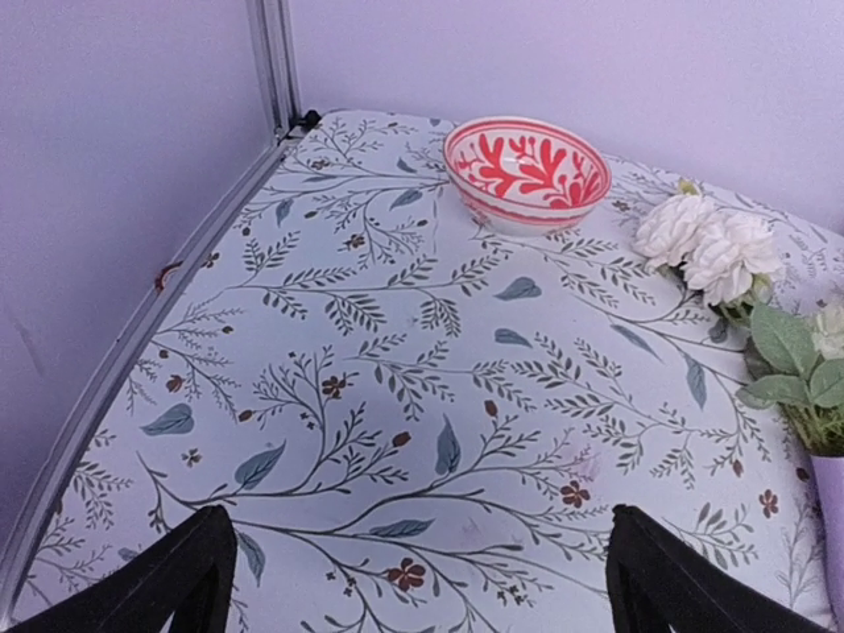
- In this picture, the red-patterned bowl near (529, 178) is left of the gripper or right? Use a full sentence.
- Relative to the end effector, the red-patterned bowl near (529, 178) falls on the right.
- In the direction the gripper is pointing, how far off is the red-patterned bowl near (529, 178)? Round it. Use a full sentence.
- Projected onto the approach axis, the distance from the fingertips to the red-patterned bowl near (529, 178) comes to 11 in.
